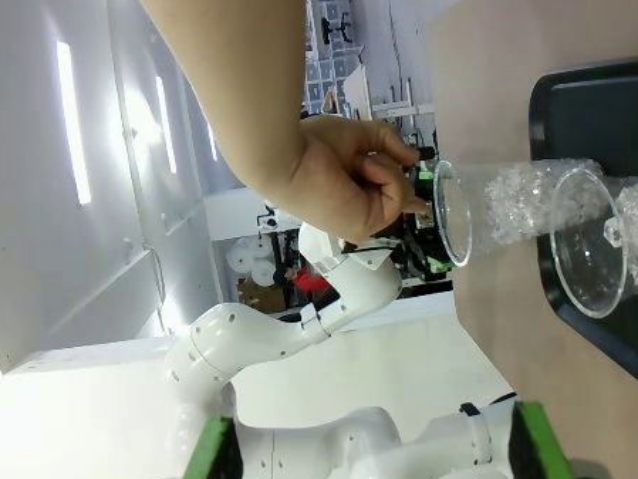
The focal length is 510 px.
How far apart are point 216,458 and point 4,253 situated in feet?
8.030

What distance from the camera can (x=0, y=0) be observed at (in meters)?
2.090

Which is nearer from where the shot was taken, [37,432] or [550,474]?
[550,474]

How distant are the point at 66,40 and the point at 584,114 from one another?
333.0cm

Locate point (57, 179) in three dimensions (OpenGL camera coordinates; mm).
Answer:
(-1539, 363, -2713)

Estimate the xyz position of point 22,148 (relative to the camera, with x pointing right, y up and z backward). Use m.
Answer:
(-1.562, 0.492, -2.335)

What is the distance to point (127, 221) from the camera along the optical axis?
12.235 ft

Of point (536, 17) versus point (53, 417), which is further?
point (53, 417)

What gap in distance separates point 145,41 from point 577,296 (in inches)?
196.99

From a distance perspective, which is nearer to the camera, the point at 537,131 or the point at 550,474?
the point at 550,474

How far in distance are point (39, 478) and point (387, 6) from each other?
458.4 centimetres

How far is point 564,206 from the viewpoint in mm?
309

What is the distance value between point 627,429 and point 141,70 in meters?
4.772

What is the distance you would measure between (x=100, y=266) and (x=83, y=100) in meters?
1.140

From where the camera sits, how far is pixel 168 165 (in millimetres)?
4939

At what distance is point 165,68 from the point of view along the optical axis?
514.8cm

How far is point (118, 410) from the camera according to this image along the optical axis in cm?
182.1

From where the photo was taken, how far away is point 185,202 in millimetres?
5358

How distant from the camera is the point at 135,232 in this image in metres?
3.890

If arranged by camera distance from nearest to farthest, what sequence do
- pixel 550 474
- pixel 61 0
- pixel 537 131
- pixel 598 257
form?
pixel 550 474 → pixel 598 257 → pixel 537 131 → pixel 61 0

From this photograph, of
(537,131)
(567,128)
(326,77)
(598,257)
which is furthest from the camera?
(326,77)

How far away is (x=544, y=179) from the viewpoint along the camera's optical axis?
1.277 feet

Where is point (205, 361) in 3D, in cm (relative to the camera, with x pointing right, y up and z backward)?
(-18.4, -19.6, -78.9)
